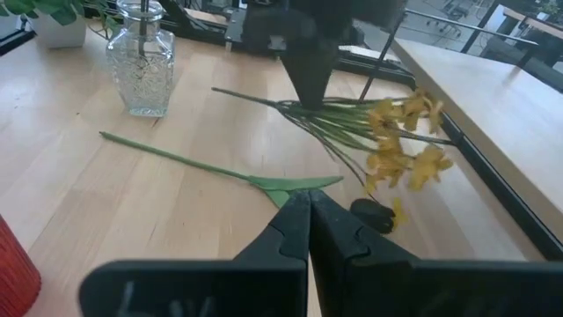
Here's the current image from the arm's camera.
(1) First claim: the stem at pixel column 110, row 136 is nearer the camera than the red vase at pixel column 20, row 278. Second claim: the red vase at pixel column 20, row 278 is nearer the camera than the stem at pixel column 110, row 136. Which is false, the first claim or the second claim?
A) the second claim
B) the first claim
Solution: B) the first claim
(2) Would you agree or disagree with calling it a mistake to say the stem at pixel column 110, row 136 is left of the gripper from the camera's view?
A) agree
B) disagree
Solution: B) disagree
